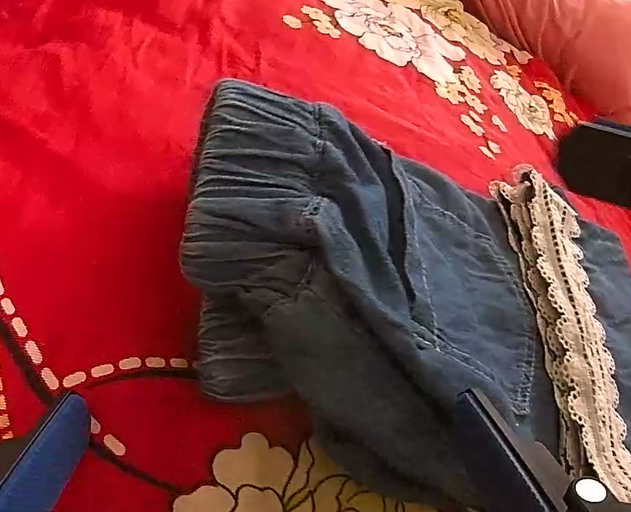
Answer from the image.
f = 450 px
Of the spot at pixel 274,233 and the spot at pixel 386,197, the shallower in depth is the spot at pixel 274,233.
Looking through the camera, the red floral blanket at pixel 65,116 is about 0.17 metres away.
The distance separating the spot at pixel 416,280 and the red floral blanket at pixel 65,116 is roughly 0.16 metres.
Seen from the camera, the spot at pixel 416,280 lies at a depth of 0.14 metres.
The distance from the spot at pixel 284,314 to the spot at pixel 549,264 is 0.18 metres.
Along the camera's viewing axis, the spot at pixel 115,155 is 0.17 metres out.
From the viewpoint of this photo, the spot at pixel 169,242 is 0.16 metres away.
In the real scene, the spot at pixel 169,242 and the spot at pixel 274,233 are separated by 0.06 metres, point to point.
